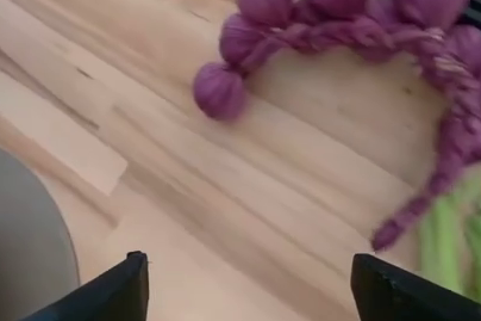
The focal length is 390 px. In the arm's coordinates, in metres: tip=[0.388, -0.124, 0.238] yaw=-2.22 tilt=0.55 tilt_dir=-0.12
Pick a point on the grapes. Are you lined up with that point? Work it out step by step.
Grapes: pixel (379, 32)
Going straight down, the gripper lands at: (311, 252)
Error right in the image ≈ 0.056 m
Error up in the image ≈ 0.162 m
Image right, in the arm's axes = (cos(yaw), sin(yaw)) = (cos(-2.22), sin(-2.22)) = (-0.605, -0.797)
Image up, in the arm's axes = (-sin(yaw), cos(yaw)) = (0.797, -0.605)
Move = error right × image right + error up × image up = 0.056 × (-0.605, -0.797) + 0.162 × (0.797, -0.605) = (0.095, -0.143) m
Target = tip + move = (0.388, -0.124) + (0.095, -0.143) = (0.483, -0.267) m
Length of the move = √(0.095² + (-0.143)²) = 0.172 m
Lined up (within 0.02 m)? 0.172 ≥ 0.02, so no
